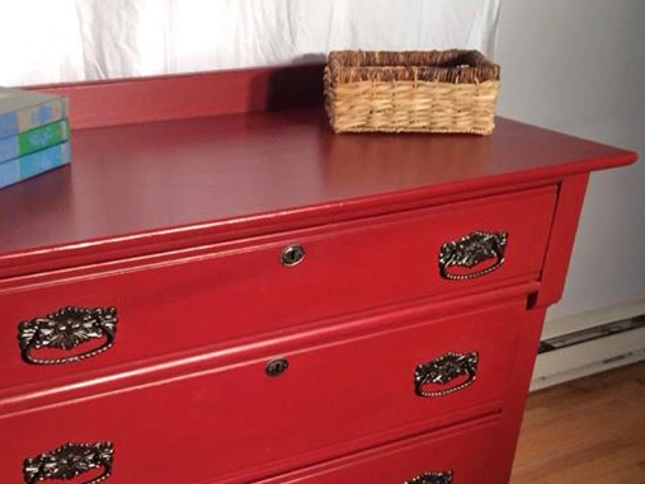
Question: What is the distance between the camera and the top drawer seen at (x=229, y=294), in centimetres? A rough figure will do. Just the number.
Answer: 169

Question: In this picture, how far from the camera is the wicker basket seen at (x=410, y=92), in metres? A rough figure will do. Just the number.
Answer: 1.89

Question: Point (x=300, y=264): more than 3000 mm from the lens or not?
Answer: no

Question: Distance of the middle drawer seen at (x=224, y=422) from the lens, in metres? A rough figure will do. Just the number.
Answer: 1.78

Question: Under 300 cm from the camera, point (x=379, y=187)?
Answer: yes

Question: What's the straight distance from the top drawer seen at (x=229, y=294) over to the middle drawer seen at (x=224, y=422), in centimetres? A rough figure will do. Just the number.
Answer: 17

